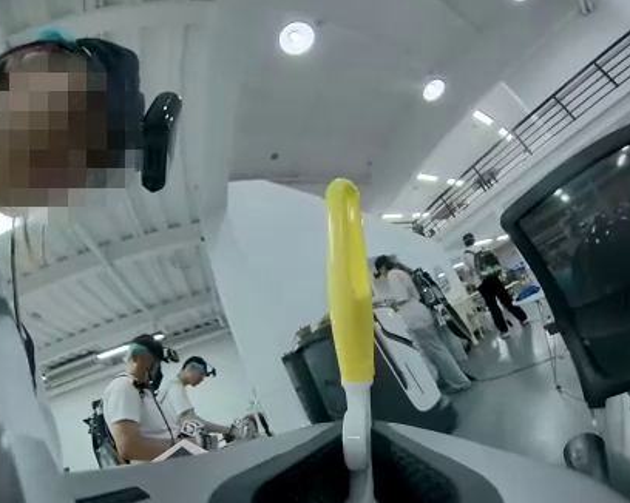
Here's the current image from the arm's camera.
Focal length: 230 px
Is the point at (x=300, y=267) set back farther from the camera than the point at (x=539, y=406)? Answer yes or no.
Yes
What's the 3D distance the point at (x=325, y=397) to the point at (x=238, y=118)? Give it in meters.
4.23
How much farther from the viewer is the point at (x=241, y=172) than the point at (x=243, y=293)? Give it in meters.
2.91
